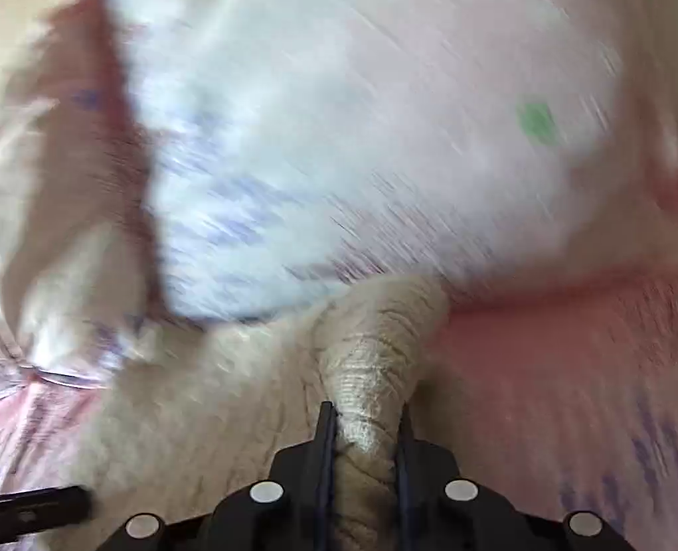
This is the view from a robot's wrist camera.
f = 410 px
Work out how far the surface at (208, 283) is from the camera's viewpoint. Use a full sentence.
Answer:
Along the camera's viewing axis, the surface at (208, 283) is 294 millimeters out.
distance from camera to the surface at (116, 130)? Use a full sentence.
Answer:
Relative to the camera, the surface at (116, 130) sits at a depth of 288 millimeters.
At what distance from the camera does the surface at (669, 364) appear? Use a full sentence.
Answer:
The image puts the surface at (669, 364) at a depth of 183 millimeters.
